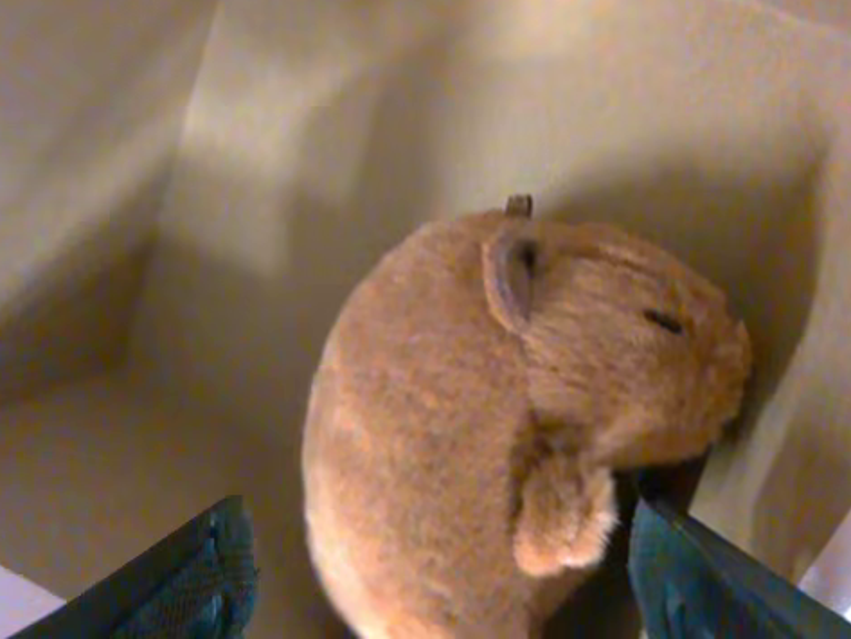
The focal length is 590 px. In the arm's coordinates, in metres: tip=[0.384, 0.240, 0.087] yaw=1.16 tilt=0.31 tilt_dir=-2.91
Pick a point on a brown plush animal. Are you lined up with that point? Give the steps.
Brown plush animal: at (537, 362)
Spot straight below the gripper: (469, 472)
Error right in the picture ≈ 0.012 m
Error up in the picture ≈ 0.022 m
Picture right, in the arm's axes = (cos(yaw), sin(yaw)) = (cos(1.16), sin(1.16)) = (0.399, 0.917)
Picture up, in the arm's axes = (-sin(yaw), cos(yaw)) = (-0.917, 0.399)
Move = error right × picture right + error up × picture up = 0.012 × (0.399, 0.917) + 0.022 × (-0.917, 0.399) = (-0.015, 0.020) m
Goal = tip + move = (0.384, 0.240) + (-0.015, 0.020) = (0.369, 0.260) m
Distance to move = √((-0.015)² + 0.020²) = 0.025 m
Lined up (within 0.02 m)? 0.025 ≥ 0.02, so no
